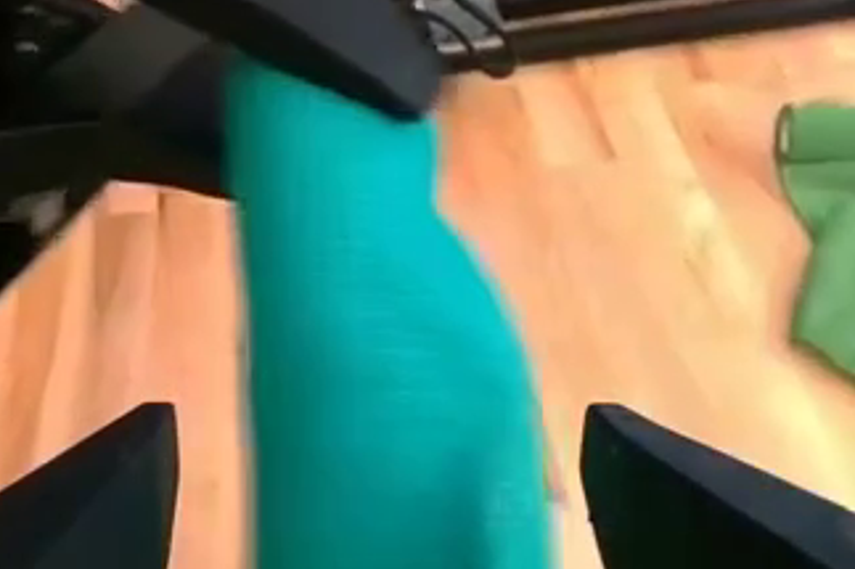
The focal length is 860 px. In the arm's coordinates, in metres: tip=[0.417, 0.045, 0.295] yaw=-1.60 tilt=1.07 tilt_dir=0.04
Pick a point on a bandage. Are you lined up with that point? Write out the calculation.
Bandage: at (366, 395)
Going straight down, the gripper lands at: (387, 436)
Offset right in the image ≈ -0.002 m
Offset up in the image ≈ -0.002 m
Image right, in the arm's axes = (cos(yaw), sin(yaw)) = (cos(-1.60), sin(-1.60)) = (-0.029, -1.000)
Image up, in the arm's axes = (-sin(yaw), cos(yaw)) = (1.000, -0.029)
Move = offset right × image right + offset up × image up = -0.002 × (-0.029, -1.000) + (-0.002) × (1.000, -0.029) = (-0.002, 0.002) m
New position = tip + move = (0.417, 0.045) + (-0.002, 0.002) = (0.415, 0.047) m
Distance to move = √((-0.002)² + 0.002²) = 0.003 m
Lined up (within 0.02 m)? 0.003 < 0.02, so yes
